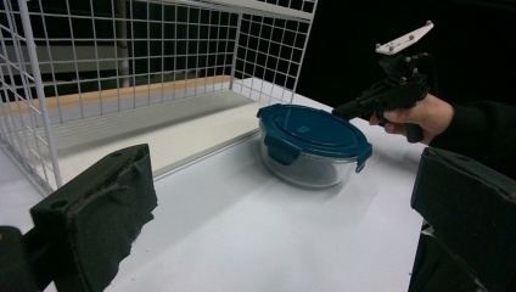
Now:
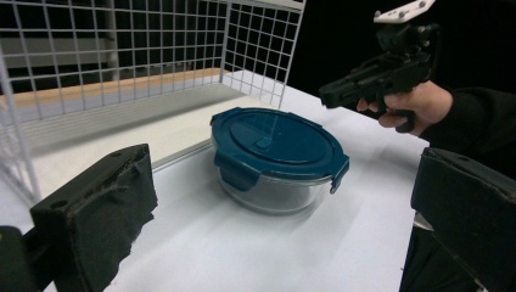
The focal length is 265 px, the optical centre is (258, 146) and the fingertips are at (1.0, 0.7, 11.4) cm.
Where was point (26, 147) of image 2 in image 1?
[53, 149]
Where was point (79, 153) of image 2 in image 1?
[97, 156]
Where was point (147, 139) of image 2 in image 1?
[162, 142]
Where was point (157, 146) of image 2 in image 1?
[171, 150]
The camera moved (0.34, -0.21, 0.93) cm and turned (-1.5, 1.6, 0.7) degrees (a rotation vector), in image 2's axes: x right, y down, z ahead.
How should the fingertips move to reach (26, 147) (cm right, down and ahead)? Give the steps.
Match in image 1: (53, 149)
Lens distortion: small
Corrected for the turn = (53, 149) rotated by (1.5, -1.6, -0.7) degrees = (41, 145)
Disparity in x = 41 - 26 = 15 px
Pixels from centre = 41 - 258 = -217 px
Depth = (focal length × move right - pixels from centre × move ahead) / disparity = (265 × 0.34 - (-217) × 0.93) / 15 = (90.1 - (-201.81)) / 15 = 291.91 / 15 = 19.5 cm
Right of the camera ≈ -17.3 cm
Down from the camera ≈ 0.1 cm
From the fingertips = (right, down, depth) - fingertips = (-17.3, 0.1, 19.5) - (1.0, 0.7, 11.4) = (-18.3, -0.6, 8.1) cm
Would the fingertips close on that exact spot? no
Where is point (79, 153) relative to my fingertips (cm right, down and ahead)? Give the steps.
Match in image 1: (97, 156)
Lens distortion: small
Corrected for the turn = (97, 156) rotated by (1.5, -1.6, -0.7) degrees = (87, 151)
Disparity in x = 87 - 79 = 8 px, too small to triangulate
Depth ≈ 28.4 cm
Right of the camera = (x - centre x) × depth / focal length = (79 - 258) × 28.4 / 265 = -19.2 cm
Down from the camera = (y - centre y) × depth / focal length = (153 - 146) × 28.4 / 265 = 0.8 cm
From the fingertips = (right, down, depth) - fingertips = (-19.2, 0.8, 28.4) - (1.0, 0.7, 11.4) = (-20.2, 0.1, 17.0) cm
Would the fingertips close on that exact spot? no
